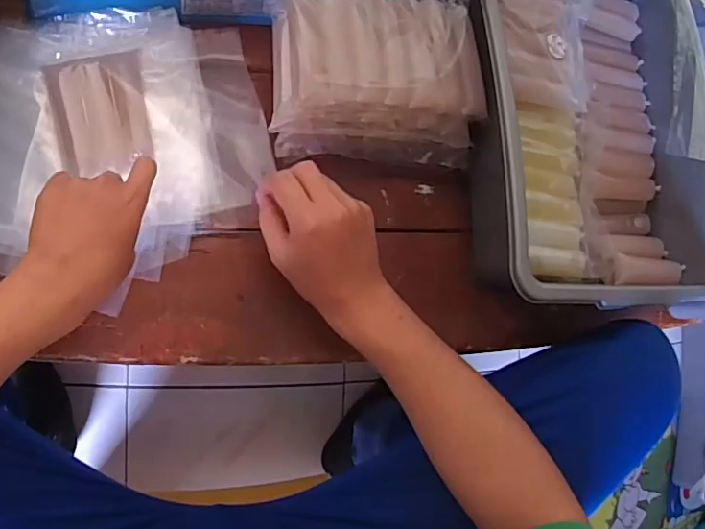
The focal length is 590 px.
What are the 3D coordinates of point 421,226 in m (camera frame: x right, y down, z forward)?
(0.069, -0.035, 0.575)

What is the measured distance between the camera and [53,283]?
0.329 meters

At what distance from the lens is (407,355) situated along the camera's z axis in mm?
443

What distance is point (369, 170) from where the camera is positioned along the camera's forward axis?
22.19 inches

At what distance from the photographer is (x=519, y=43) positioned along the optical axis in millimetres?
543

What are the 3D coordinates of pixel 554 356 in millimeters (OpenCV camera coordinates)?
(219, 95, 591)

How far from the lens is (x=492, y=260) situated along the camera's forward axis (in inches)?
22.39

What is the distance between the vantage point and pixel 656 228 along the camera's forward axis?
63.4cm

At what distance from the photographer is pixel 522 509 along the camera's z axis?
40.4 centimetres

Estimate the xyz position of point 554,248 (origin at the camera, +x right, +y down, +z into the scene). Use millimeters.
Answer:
(204, -12, 562)

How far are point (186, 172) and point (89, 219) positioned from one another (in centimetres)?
14.5

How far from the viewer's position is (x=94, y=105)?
0.461m

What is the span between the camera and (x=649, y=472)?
1029 mm
